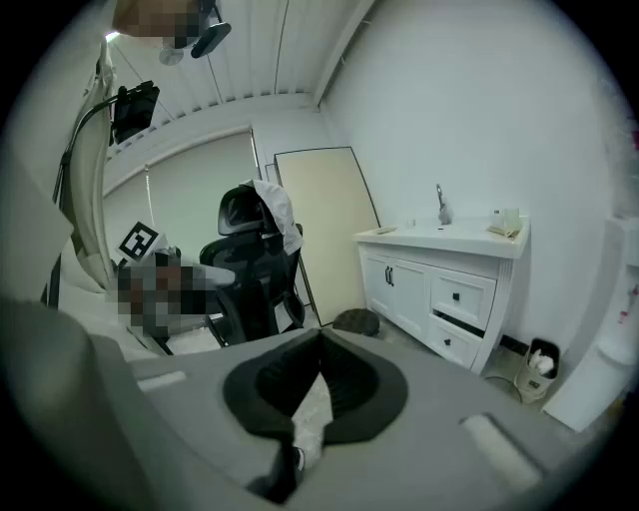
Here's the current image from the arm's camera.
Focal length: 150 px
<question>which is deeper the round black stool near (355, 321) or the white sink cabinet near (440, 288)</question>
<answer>the round black stool</answer>
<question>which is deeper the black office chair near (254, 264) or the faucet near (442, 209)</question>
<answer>the faucet</answer>
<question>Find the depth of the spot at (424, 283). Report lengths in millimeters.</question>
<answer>648 millimeters</answer>
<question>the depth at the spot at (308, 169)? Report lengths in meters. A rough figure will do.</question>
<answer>1.45 meters</answer>
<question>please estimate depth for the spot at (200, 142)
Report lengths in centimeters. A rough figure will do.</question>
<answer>156 centimeters</answer>
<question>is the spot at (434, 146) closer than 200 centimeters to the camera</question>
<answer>yes</answer>
